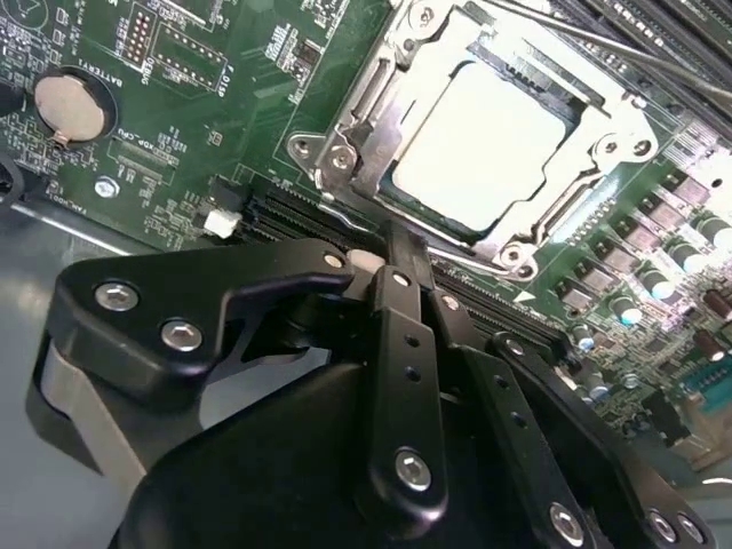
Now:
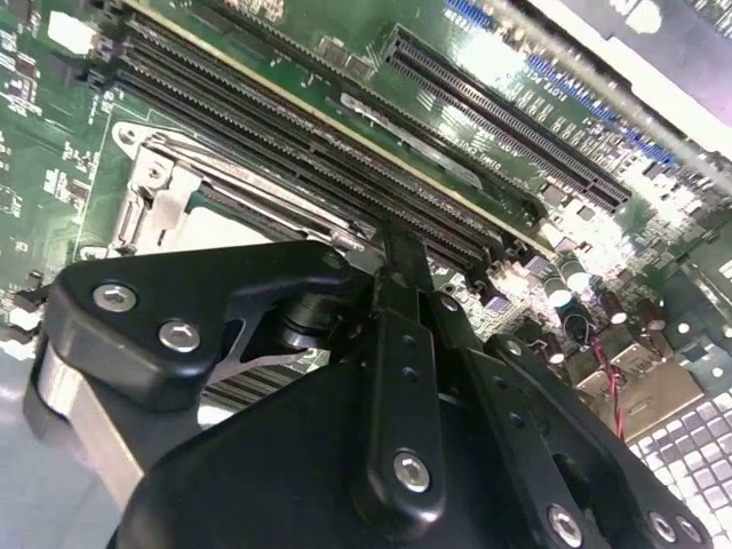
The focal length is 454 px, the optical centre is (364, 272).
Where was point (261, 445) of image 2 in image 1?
on the gripper
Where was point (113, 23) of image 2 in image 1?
out of view
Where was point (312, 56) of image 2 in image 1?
out of view
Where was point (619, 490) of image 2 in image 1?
on the gripper
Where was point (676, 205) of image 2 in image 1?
out of view
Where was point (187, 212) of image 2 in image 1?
[451, 76]
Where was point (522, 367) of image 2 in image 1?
on the gripper
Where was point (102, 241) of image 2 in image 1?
[316, 128]
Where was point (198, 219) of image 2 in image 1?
[463, 82]
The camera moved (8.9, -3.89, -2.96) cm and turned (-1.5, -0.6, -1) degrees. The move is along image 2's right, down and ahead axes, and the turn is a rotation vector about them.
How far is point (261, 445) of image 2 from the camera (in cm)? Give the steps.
In image 1: it moves with the camera, so can't triangulate
Depth by eye ≈ 6.3 cm
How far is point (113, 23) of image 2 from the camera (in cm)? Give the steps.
In image 1: out of view, so can't triangulate
Depth by eye ≈ 12.0 cm
